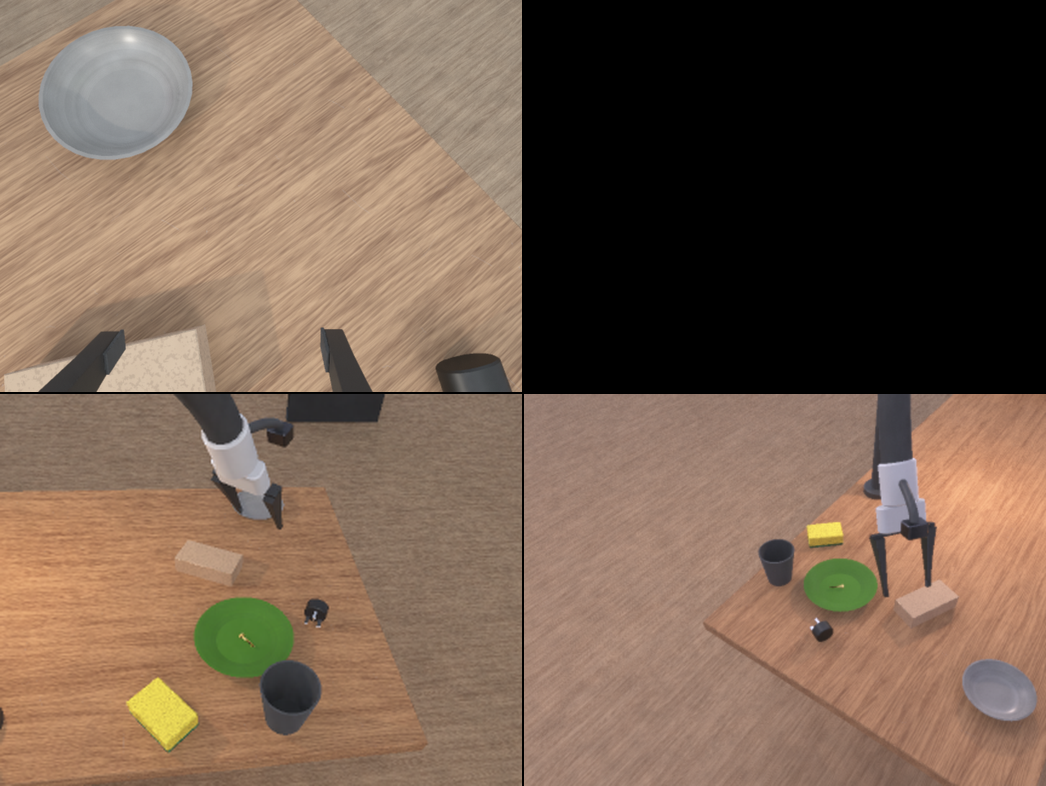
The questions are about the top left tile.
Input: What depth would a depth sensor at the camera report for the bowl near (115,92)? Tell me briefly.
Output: The bowl near (115,92) sits about 12.0 inches away.
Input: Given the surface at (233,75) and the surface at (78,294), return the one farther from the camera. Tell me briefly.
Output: The surface at (233,75) is further away.
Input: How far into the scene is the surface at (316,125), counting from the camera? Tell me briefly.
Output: Looks like 11.7 inches.
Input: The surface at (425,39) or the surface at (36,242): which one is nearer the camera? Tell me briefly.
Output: The surface at (36,242), it seems.
